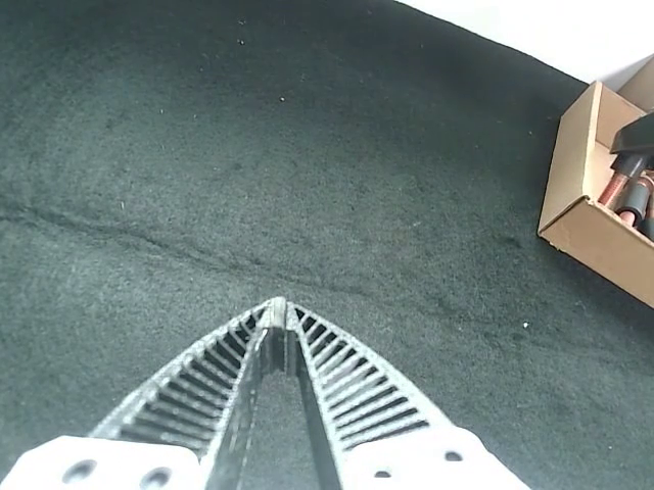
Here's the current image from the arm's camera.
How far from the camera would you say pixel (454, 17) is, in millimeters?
Approx. 406 millimeters
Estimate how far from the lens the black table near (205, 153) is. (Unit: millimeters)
Approx. 226 millimeters
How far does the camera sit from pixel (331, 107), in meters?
Approx. 0.277 meters
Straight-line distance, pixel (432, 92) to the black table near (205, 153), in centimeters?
Approx. 17.7 centimeters
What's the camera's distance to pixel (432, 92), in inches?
Approx. 12.8 inches
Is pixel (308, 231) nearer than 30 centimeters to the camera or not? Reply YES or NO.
YES
